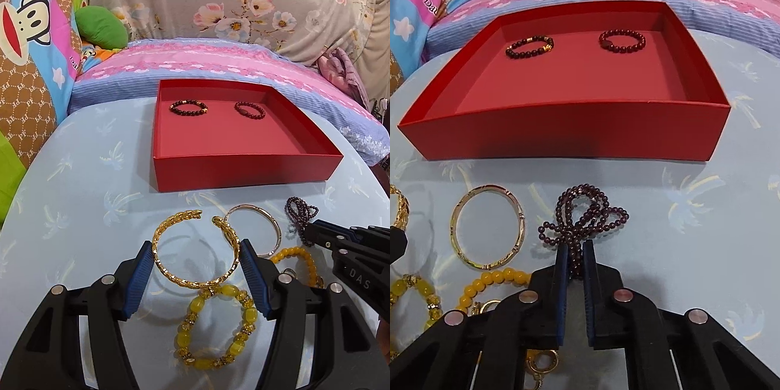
Which has the larger distance to the camera, the point at column 627, row 320 or the point at column 649, row 66? the point at column 649, row 66
Which has the larger distance to the camera, the point at column 729, row 150 or the point at column 690, row 123? the point at column 729, row 150
Which has the larger distance to the camera, the point at column 503, row 39 or the point at column 445, row 132? the point at column 503, row 39
What distance separates the point at column 495, row 179 from the camera? roughly 17.0 cm
I'm wondering how far the point at column 690, row 123 is from the point at column 627, row 320. roughly 11.0 cm
